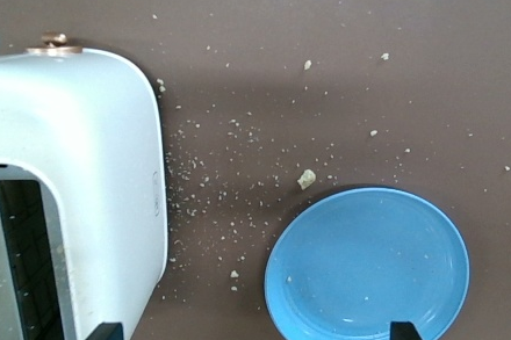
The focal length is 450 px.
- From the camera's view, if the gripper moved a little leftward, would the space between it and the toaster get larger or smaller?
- smaller
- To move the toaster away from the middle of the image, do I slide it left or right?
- left
